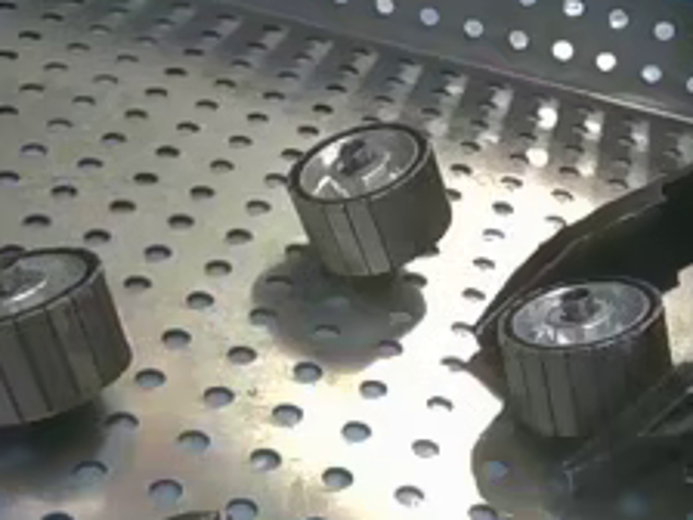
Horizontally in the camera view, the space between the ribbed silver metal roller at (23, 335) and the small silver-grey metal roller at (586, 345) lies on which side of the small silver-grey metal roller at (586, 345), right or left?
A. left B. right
A
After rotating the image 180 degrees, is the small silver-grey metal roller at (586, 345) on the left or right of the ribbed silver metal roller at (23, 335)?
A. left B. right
A
